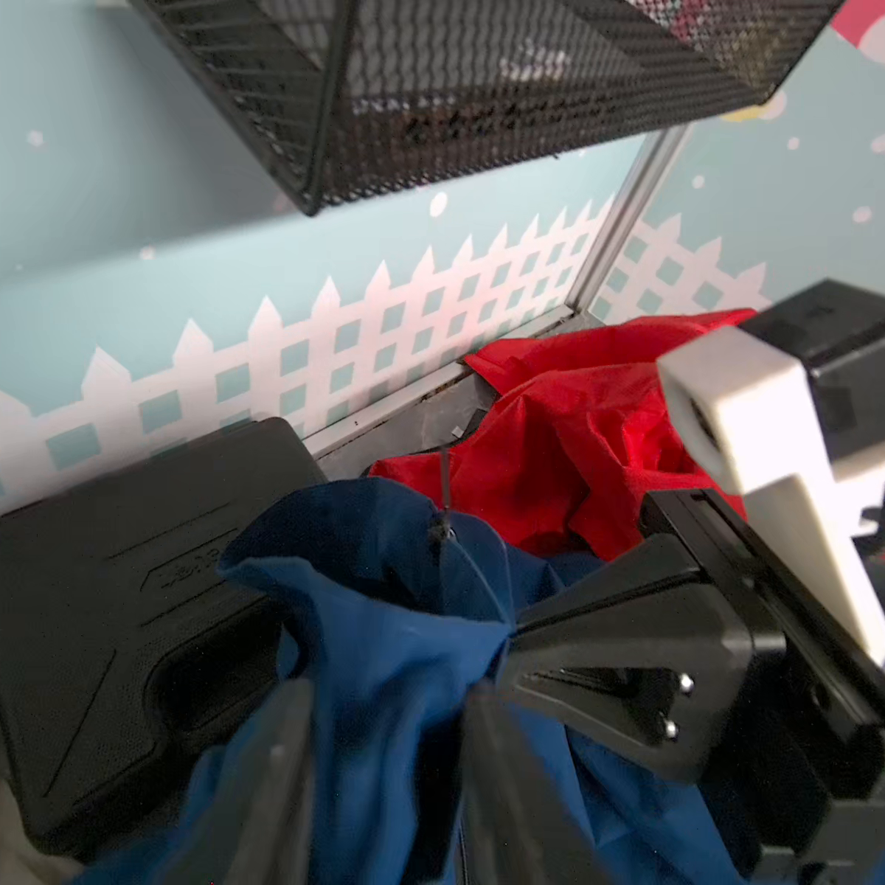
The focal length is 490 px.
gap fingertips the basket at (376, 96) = 0.128 m.
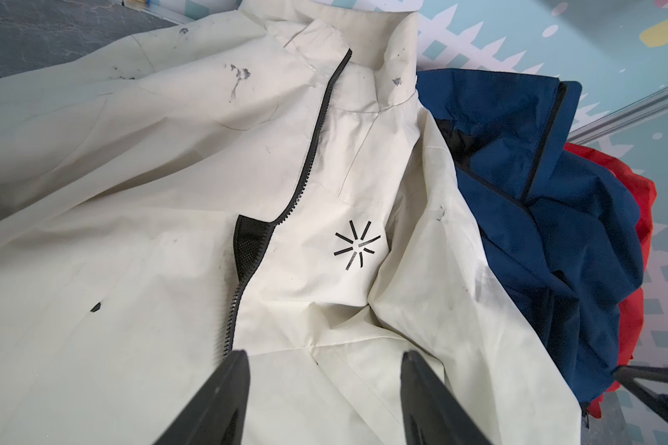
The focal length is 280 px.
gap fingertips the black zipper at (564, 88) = 0.416 m.
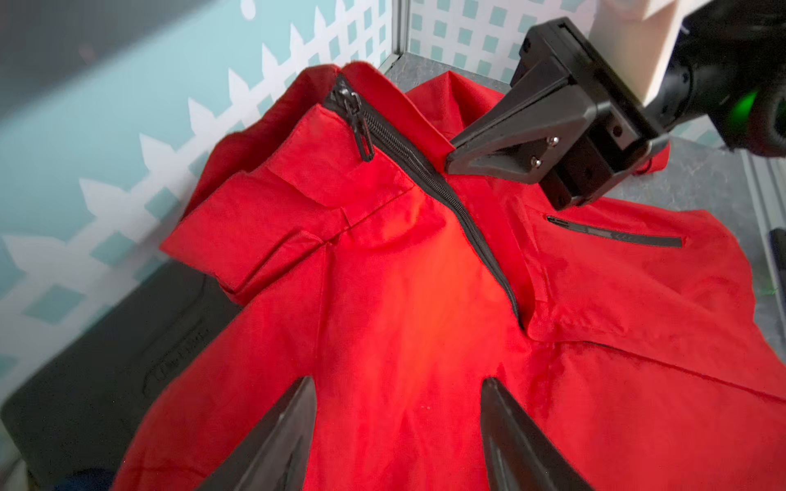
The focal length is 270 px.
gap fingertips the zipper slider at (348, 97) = 0.124 m.
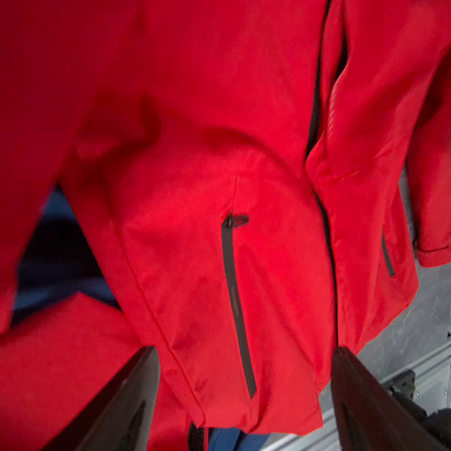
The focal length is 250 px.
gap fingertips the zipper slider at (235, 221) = 0.139 m.
